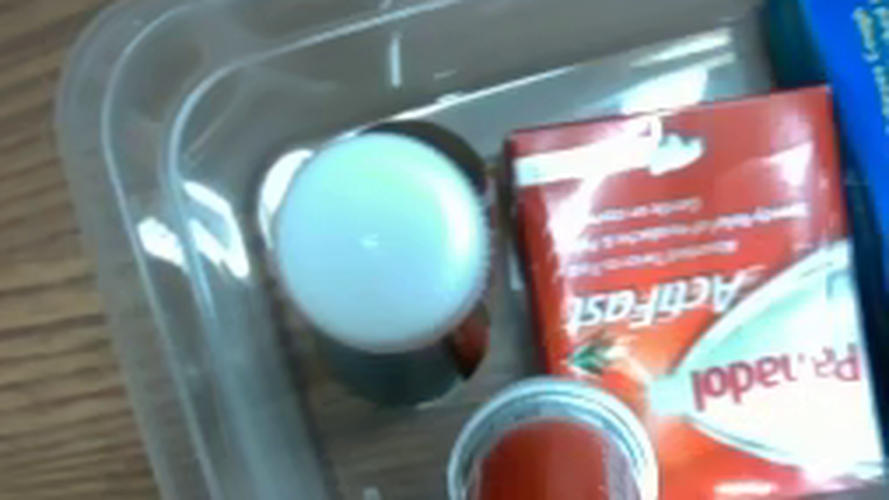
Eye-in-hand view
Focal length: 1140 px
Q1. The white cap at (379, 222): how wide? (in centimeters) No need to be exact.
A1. approx. 3 centimeters

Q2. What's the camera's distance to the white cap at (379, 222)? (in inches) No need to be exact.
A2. approx. 6 inches

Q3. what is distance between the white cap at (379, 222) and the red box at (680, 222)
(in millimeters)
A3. approx. 104 millimeters

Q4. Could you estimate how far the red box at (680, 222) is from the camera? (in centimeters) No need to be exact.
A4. approx. 24 centimeters

